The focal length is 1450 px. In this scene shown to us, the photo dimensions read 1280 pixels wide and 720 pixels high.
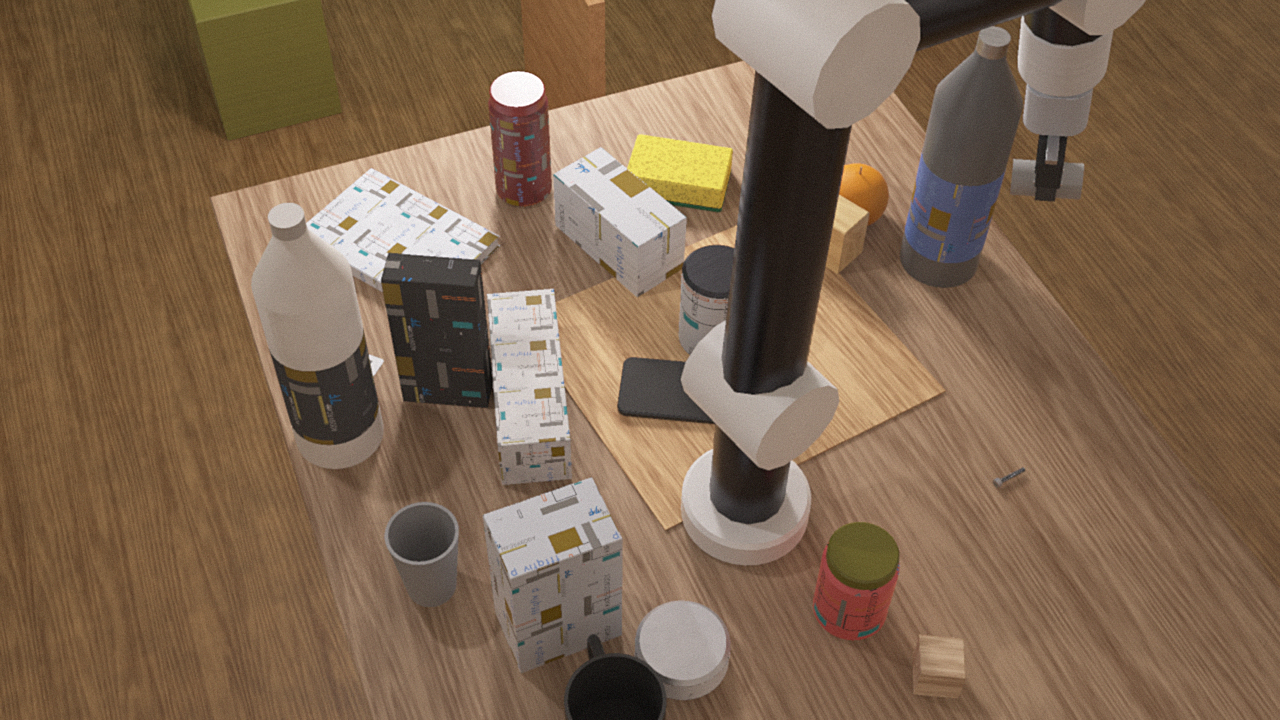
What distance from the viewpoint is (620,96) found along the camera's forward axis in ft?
5.91

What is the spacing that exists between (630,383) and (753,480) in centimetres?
24.0

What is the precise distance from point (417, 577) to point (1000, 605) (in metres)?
0.54

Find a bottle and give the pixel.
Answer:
(317, 343)

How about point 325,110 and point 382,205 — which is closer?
point 382,205

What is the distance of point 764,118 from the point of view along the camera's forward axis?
1.00 metres

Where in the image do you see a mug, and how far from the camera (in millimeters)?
[614, 688], 1268 millimeters

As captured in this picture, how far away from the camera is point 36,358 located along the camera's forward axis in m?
2.70

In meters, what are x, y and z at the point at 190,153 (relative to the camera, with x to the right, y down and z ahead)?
(-0.948, -0.435, 3.058)

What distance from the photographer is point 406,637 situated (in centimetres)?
132.3

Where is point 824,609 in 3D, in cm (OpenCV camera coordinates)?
(16.6, 22.5, 130.8)

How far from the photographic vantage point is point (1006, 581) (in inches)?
53.90

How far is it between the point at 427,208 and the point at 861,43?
0.82m

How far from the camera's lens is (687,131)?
1.76 m

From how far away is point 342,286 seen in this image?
127.5 cm

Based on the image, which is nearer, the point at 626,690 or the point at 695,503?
the point at 626,690

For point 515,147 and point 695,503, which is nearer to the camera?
point 695,503

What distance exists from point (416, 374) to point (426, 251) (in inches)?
7.95

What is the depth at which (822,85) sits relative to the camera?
3.024 ft
